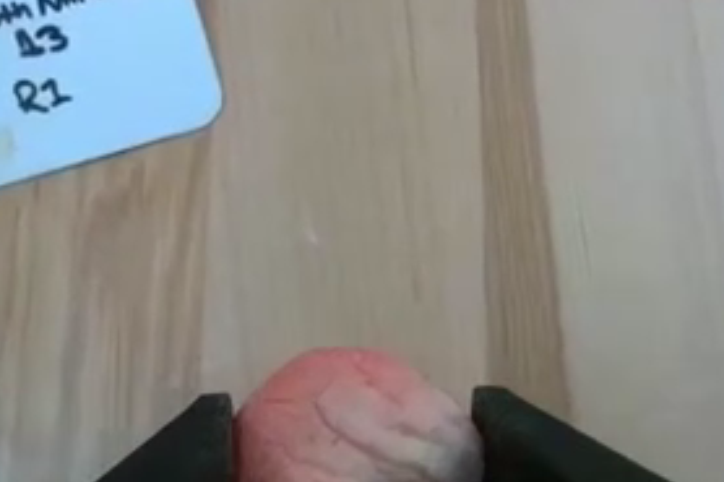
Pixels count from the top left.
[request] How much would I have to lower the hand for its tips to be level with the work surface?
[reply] 1.8cm
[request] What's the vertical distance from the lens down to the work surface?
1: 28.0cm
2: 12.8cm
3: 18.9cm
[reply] 2
